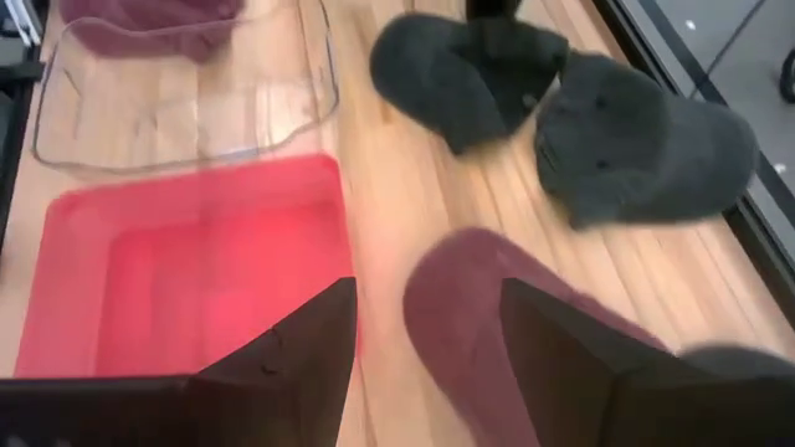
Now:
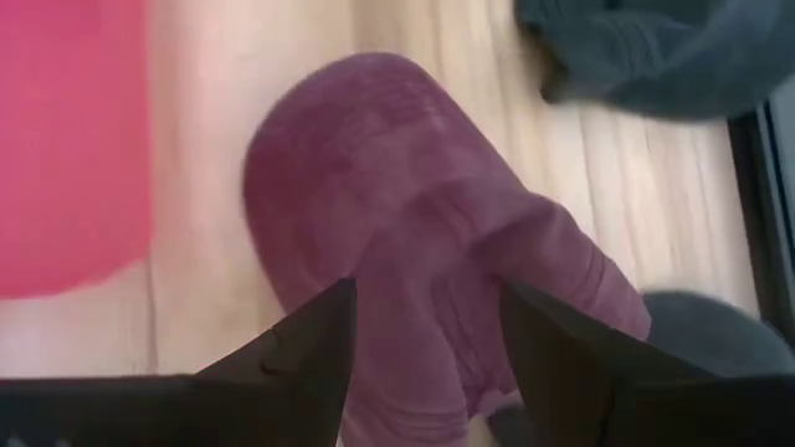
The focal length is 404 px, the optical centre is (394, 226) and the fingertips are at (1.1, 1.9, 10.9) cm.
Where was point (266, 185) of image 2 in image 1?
[416, 306]
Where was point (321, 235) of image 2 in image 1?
[450, 331]
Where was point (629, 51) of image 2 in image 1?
[614, 193]
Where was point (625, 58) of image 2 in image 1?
[613, 198]
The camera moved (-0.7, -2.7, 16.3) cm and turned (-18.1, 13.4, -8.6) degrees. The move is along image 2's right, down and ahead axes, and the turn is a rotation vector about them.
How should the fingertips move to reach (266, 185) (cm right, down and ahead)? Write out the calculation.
Match in image 1: (416, 306)
Lens distortion: small
Without the rotation = (416, 306) rotated by (18.1, -13.4, 8.6) degrees = (318, 172)
Disparity in x = 318 - 266 = 52 px
Pixels from centre = 318 - 394 = -76 px
Depth = (focal length * move right - pixels from centre * move ahead) / disparity = (404 * (-0.7) - (-76) * 16.3) / 52 = (-282.8 - (-1238.8)) / 52 = 956 / 52 = 18.4 cm
Right of the camera = (x - centre x) * depth / focal length = (266 - 394) * 18.4 / 404 = -5.8 cm
Down from the camera = (y - centre y) * depth / focal length = (185 - 226) * 18.4 / 404 = -1.9 cm
Offset = (right, down, depth) - fingertips = (-5.8, -1.9, 18.4) - (1.1, 1.9, 10.9) = (-6.9, -3.8, 7.5) cm
Between the fingers? no
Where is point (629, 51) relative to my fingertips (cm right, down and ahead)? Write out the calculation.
Match in image 1: (614, 193)
Lens distortion: small
Without the rotation = (614, 193) rotated by (18.1, -13.4, 8.6) degrees = (525, 93)
Disparity in x = 525 - 629 = -104 px
Pixels from centre = 525 - 394 = 131 px
Depth = (focal length * move right - pixels from centre * move ahead) / disparity = (404 * (-0.7) - 131 * 16.3) / (-104) = (-282.8 - 2135.3) / (-104) = -2418.1 / (-104) = 23.3 cm
Right of the camera ~ 13.7 cm
Down from the camera ~ -10.2 cm
Offset = (right, down, depth) - fingertips = (13.7, -10.2, 23.3) - (1.1, 1.9, 10.9) = (12.6, -12.1, 12.4) cm
Between the fingers? no
